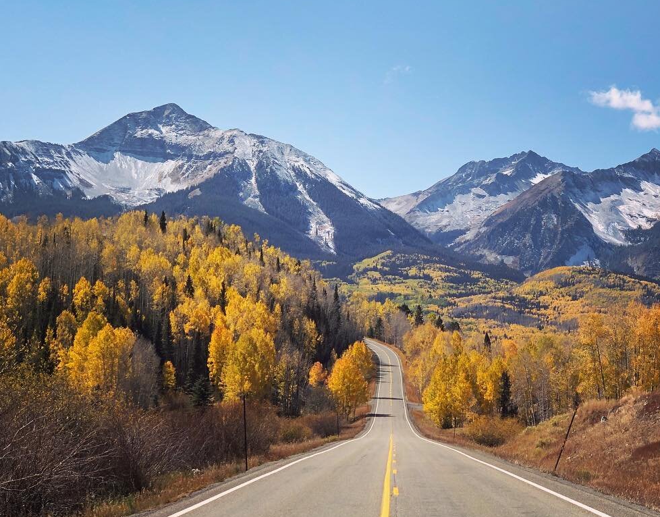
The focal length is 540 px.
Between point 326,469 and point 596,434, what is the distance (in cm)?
2171

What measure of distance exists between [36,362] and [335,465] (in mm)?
46307

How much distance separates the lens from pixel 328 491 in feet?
51.8

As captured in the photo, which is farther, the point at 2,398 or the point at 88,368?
the point at 88,368

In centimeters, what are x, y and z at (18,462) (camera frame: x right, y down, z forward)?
(-678, 452, 1264)

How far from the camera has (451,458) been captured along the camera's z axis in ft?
93.9

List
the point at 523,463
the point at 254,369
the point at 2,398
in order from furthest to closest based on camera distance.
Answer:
1. the point at 254,369
2. the point at 523,463
3. the point at 2,398

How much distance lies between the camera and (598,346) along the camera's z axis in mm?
70438

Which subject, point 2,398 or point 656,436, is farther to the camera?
point 656,436

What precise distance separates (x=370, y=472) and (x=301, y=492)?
6544 mm

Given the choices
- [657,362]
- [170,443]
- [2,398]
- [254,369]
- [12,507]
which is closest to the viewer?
[12,507]

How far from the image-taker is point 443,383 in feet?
255

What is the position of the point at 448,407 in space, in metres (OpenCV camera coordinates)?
(17.37, 21.72, 76.60)

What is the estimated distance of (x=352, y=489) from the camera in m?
16.0

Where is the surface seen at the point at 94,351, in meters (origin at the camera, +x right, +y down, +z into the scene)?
(-31.40, 12.72, 76.84)

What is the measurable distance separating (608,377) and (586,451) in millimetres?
44747

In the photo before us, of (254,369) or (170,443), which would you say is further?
(254,369)

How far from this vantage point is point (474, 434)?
188ft

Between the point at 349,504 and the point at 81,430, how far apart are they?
8.69m

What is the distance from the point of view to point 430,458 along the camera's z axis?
2847cm

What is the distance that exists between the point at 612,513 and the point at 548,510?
4.34 ft

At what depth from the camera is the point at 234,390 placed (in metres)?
76.3

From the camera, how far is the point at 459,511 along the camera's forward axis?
38.1 feet
